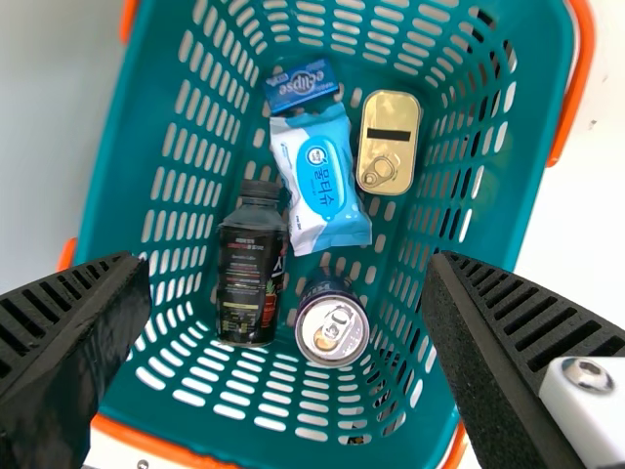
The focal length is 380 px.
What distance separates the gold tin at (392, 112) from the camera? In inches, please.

14.5

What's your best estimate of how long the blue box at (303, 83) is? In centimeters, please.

7.4

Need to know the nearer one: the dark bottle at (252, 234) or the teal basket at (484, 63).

teal basket

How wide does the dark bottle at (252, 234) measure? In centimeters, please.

6.2

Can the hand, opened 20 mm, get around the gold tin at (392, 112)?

no

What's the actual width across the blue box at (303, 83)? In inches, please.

1.4

